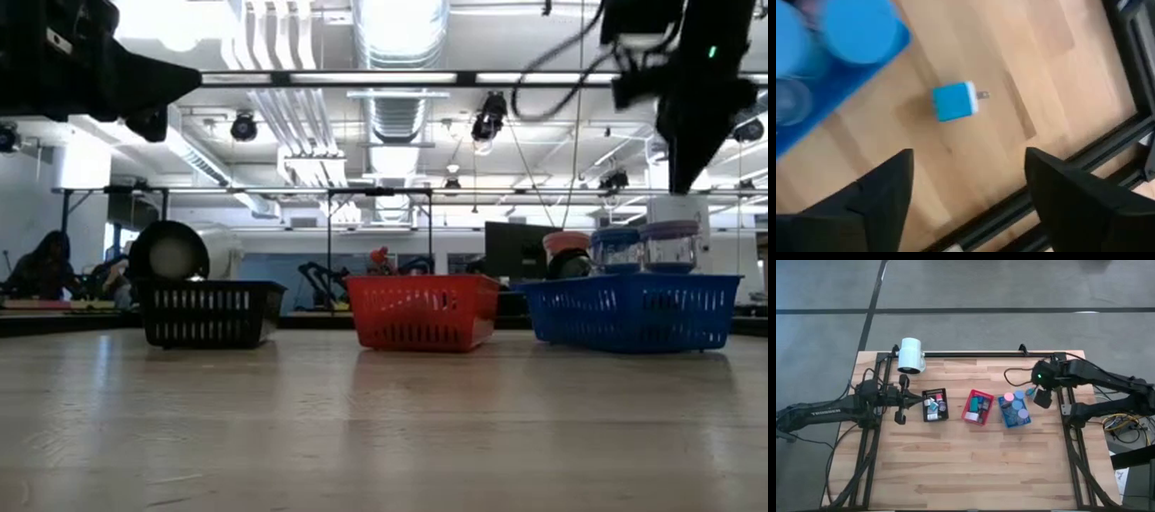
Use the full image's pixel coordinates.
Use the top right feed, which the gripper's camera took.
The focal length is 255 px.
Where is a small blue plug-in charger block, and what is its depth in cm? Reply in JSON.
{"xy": [955, 103], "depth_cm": 24.6}
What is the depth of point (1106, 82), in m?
0.316
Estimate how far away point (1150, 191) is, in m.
0.338
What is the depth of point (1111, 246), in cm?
5.8
